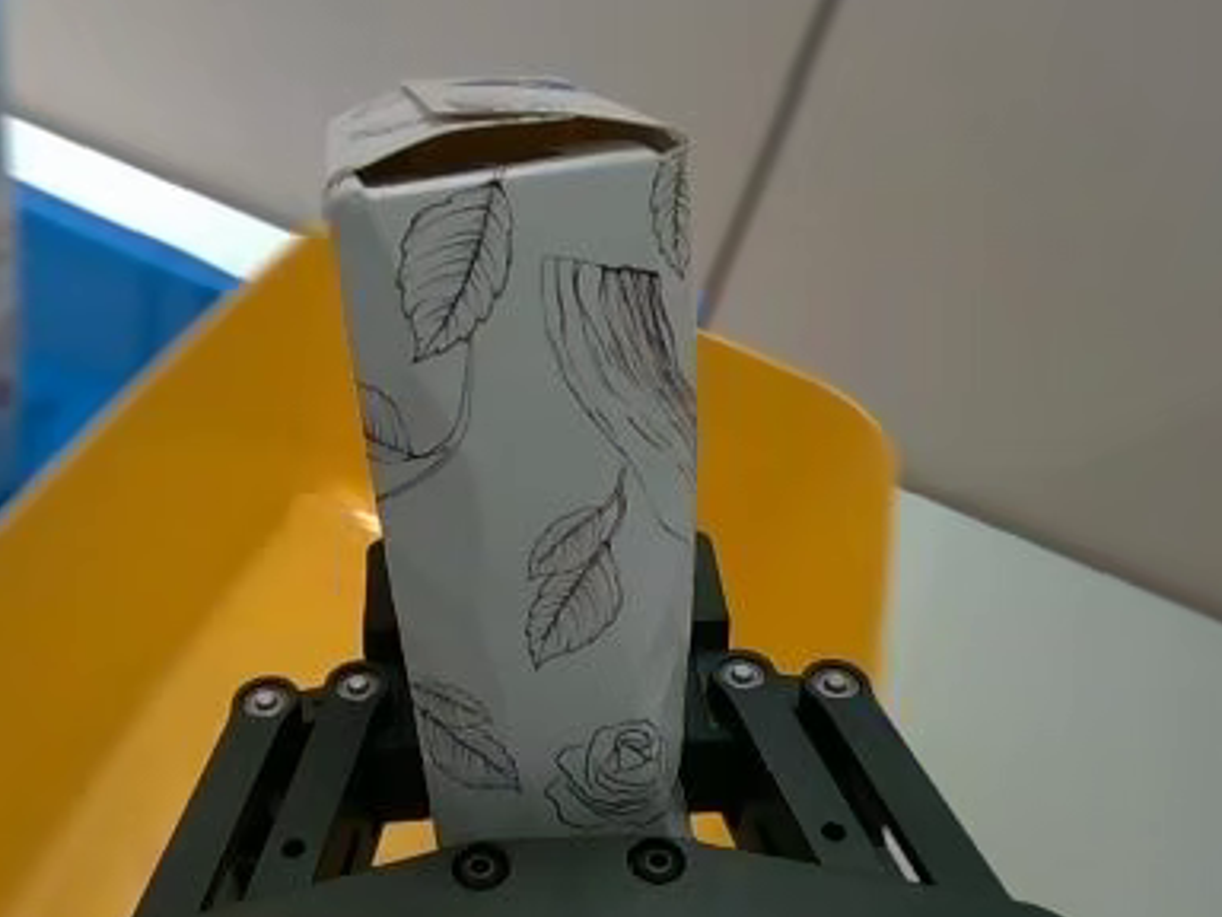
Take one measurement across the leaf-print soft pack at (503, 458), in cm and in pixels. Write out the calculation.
Real size ~ 3.2 cm
Endpoints: (370, 462), (692, 454)
Size in pixels = sqrt((692 - 370)**2 + (462 - 454)**2) = 322 px
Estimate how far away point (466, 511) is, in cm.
12.3
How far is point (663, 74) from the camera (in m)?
0.518
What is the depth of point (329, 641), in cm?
41.0
